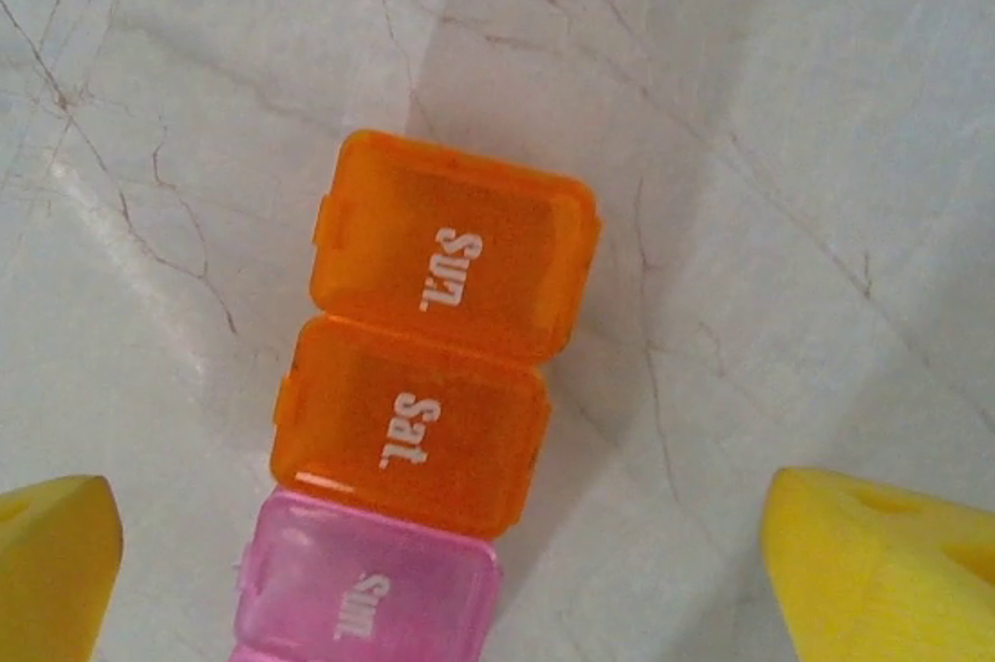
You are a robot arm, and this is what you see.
Q1. Quick check: is the pink box at (x=351, y=592) on the right side of the gripper? Answer yes or no.
A1. no

Q2. How do I get the orange lid at (x=452, y=246) to the location of the pink box at (x=351, y=592)? Answer in camera directions: left/right, up/down, forward/back. (Unit: millimetres) A rough figure will do. Positive means right and down and forward.
A2. -16, +55, +7

Q3. relative to the orange lid, is the orange box at (x=410, y=430) down or up in the photo
A3. down

